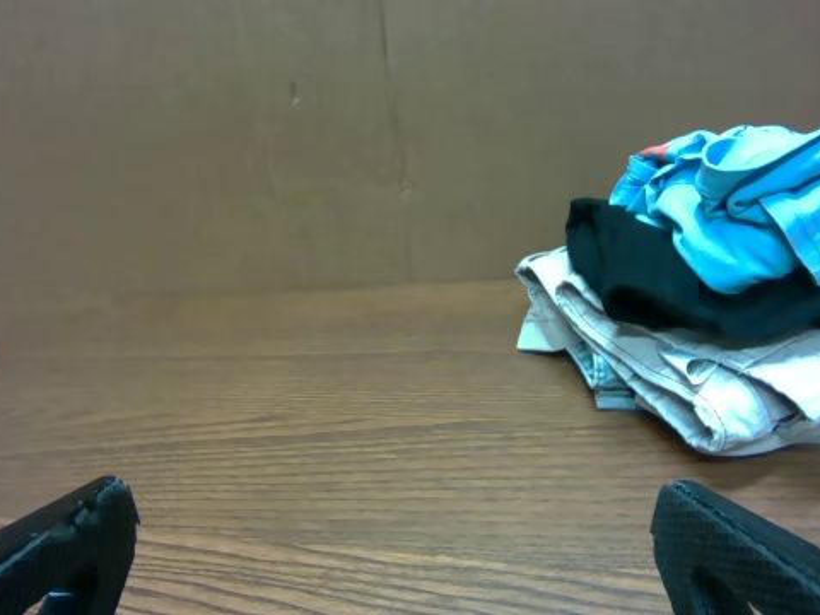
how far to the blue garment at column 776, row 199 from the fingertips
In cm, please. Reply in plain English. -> The distance separating the blue garment at column 776, row 199 from the fingertips is 30.6 cm.
